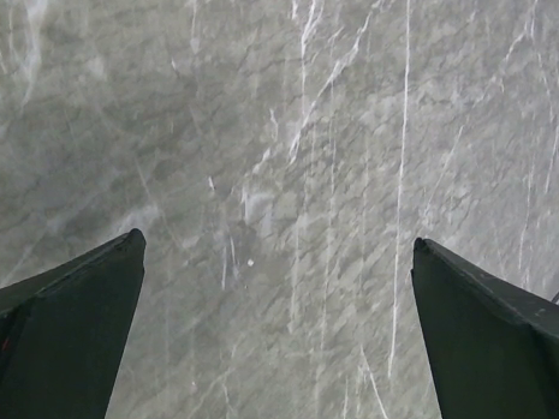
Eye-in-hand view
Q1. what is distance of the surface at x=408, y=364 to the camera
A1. 39.5 cm

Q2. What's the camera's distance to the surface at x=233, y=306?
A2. 28.1 cm

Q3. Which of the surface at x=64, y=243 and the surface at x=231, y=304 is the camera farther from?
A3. the surface at x=231, y=304

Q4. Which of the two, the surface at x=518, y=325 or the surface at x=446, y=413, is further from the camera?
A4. the surface at x=446, y=413

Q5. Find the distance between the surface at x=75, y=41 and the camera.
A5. 21.3 cm

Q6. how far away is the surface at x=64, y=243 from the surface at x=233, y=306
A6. 10.3 cm

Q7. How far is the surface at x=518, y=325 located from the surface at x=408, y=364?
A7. 34.1 cm

